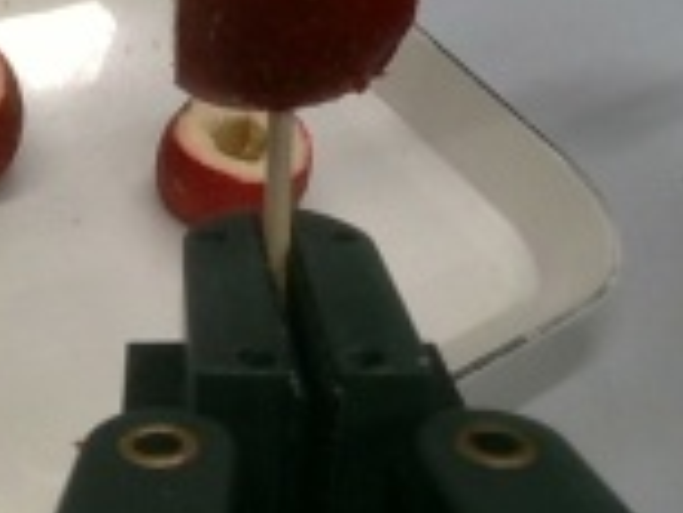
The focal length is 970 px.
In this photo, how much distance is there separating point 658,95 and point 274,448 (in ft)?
0.786

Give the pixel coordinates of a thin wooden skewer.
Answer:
[274,220]

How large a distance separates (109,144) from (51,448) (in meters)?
0.072

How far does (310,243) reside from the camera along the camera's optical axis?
0.086 m

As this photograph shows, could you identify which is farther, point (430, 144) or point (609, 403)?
point (430, 144)

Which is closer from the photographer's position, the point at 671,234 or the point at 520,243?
the point at 520,243

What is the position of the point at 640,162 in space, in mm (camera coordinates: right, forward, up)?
(74, 261, 24)

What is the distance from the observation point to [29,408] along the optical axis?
15.1 centimetres

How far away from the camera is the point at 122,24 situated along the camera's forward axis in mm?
224

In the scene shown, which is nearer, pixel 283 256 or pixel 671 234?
pixel 283 256

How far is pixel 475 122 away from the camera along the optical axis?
0.739ft

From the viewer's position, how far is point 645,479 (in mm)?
190

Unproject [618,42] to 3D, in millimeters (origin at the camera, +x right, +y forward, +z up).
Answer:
(79, 301, 63)

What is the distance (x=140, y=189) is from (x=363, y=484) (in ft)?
0.428

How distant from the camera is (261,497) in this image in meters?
0.073

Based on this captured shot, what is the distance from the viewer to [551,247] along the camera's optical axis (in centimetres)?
21.4

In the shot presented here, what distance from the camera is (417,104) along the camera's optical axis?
233mm

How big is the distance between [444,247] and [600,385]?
0.041 m
